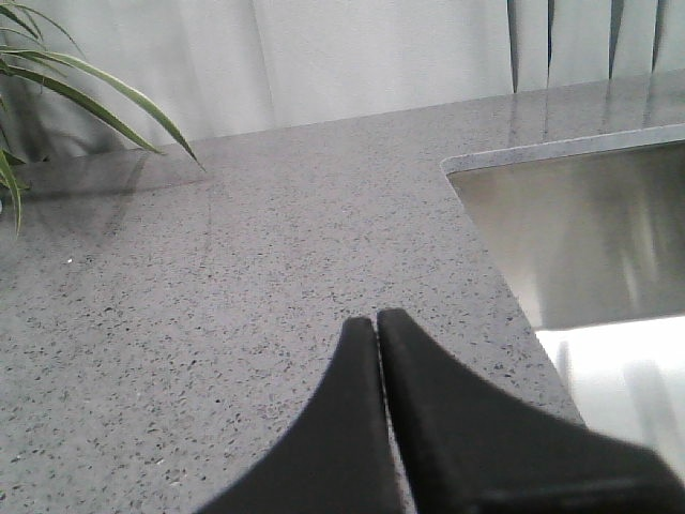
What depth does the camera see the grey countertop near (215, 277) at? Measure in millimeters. around 331 millimeters
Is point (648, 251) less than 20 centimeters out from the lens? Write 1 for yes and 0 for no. 0
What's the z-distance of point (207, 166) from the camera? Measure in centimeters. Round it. around 53 centimeters
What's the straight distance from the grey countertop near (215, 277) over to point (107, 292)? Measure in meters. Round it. around 0.07 meters
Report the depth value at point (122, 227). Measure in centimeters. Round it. around 42 centimeters
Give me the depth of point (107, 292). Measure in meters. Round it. around 0.33 meters
